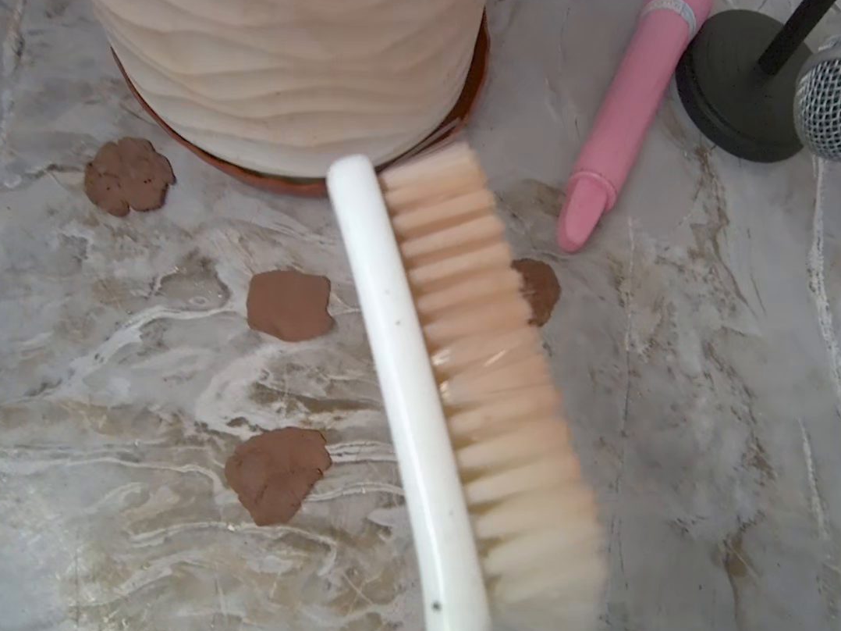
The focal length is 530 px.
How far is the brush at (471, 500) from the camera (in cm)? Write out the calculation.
Real span ≈ 3.1 cm
Edge pixels: (408, 510), (586, 484)
Span in pixels = √((586 − 408)² + (510 − 484)²) = 180 px
Distance from the camera = focal length × real span ÷ span in pixels = 530 × 3.1 ÷ 180 = 9.1 cm
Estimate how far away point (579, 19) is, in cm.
37.3
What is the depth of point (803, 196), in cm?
37.2
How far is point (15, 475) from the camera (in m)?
0.247
